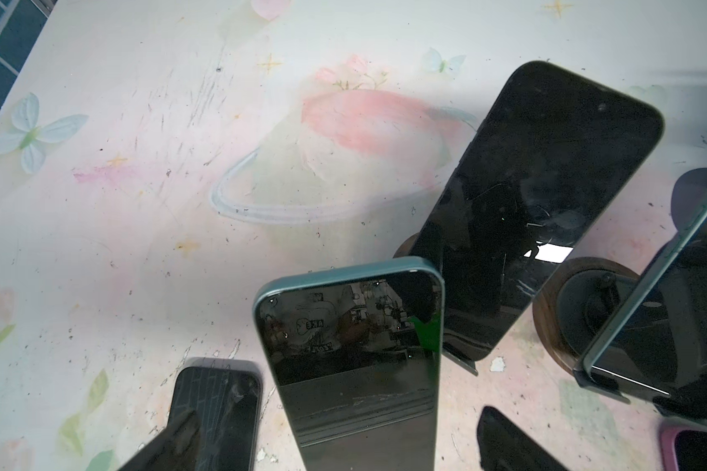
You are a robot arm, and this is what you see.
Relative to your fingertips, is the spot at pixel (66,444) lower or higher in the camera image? lower
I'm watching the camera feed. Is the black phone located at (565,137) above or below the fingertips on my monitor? above
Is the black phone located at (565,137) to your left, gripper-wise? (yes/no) no
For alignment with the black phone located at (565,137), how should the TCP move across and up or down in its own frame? right by 11.4 centimeters, up by 7.6 centimeters
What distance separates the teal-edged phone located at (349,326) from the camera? 10.6 centimeters
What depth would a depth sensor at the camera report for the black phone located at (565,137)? 13.7 centimeters
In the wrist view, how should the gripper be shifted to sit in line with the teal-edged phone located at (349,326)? right by 0.6 centimeters, up by 1.9 centimeters
